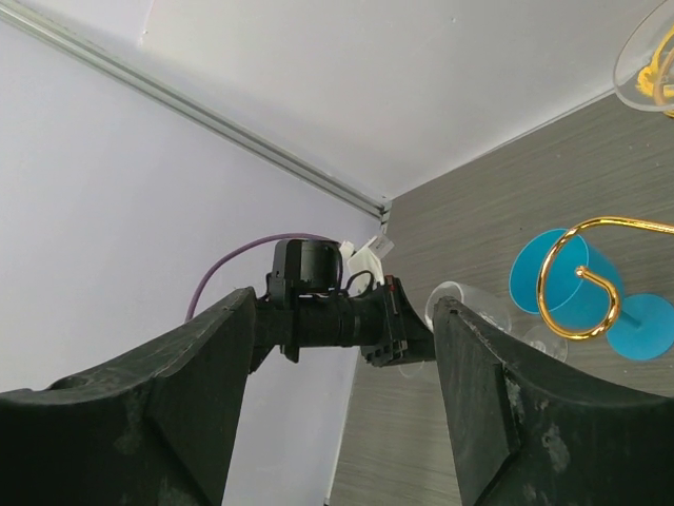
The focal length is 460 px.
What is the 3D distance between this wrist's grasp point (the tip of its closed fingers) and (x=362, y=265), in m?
0.416

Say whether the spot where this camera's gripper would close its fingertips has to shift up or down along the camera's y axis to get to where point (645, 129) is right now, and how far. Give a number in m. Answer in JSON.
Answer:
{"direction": "up", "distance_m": 0.176}

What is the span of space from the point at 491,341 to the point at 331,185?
3.152 feet

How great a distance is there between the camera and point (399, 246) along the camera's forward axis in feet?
3.127

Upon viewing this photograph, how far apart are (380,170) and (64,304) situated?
0.636 meters

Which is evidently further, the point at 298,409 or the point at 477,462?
the point at 298,409

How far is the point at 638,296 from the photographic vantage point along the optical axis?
19.26 inches

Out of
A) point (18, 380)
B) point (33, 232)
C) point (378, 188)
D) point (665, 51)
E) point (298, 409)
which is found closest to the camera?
point (665, 51)

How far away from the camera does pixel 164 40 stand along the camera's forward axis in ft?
2.549

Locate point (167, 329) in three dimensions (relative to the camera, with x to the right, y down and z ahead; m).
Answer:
(-0.298, 0.135, 0.811)

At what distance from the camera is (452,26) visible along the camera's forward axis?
629 mm

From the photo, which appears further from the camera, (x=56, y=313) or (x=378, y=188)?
(x=378, y=188)

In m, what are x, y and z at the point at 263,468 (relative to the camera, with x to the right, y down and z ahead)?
(-0.136, 0.401, 0.848)

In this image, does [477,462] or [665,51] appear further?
[665,51]

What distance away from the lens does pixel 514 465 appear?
0.254 feet

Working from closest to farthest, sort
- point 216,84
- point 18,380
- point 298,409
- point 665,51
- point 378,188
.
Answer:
point 665,51
point 18,380
point 216,84
point 298,409
point 378,188

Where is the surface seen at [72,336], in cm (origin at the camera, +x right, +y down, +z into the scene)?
(-42.0, 13.3, 73.0)

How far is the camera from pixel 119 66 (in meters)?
0.843

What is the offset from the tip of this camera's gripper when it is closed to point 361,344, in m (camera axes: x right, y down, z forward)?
(0.028, 0.089, 0.382)

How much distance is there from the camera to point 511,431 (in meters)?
0.079

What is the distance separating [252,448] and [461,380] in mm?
825

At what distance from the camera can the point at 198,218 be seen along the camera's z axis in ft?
2.895

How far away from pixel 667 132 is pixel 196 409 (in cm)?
64.5

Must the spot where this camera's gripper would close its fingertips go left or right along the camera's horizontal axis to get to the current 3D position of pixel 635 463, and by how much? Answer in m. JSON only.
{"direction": "right", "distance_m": 0.032}

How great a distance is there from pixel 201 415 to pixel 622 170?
24.86 inches

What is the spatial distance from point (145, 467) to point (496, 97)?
76.2 centimetres

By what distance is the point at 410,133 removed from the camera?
0.850 meters
